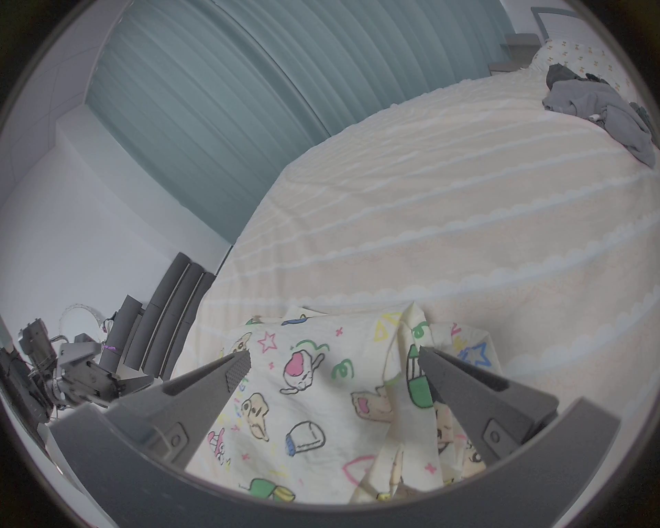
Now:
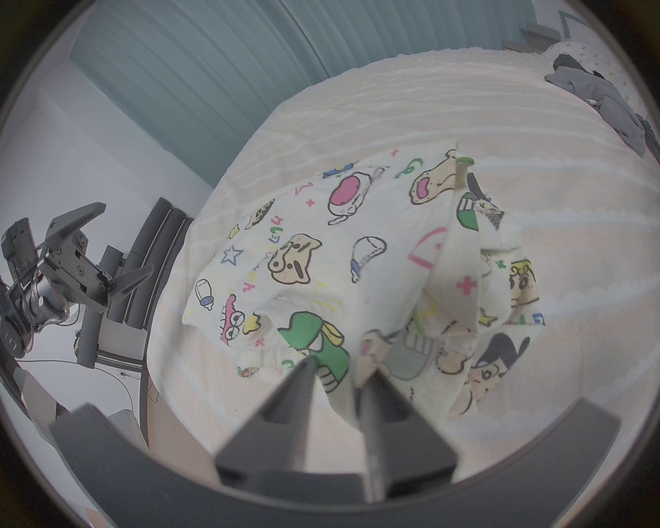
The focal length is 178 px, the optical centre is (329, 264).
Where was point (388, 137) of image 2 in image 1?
[380, 238]
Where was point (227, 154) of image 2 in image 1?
[241, 212]
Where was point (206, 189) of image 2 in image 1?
[224, 244]
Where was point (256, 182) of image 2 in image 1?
[257, 273]
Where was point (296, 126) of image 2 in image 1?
[295, 204]
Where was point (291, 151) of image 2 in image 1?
[288, 239]
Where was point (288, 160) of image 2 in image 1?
[285, 252]
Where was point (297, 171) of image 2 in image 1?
[292, 272]
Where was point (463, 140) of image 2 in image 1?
[463, 242]
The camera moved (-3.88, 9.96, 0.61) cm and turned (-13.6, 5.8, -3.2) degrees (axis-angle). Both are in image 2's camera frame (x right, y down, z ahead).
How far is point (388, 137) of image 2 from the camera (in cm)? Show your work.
Same point in image 1: (380, 238)
Lens distortion: too large to triangulate
Depth ~ 22.1 cm
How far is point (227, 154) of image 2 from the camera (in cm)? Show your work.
Same point in image 1: (241, 212)
Lens distortion: too large to triangulate
Depth ~ 141.7 cm
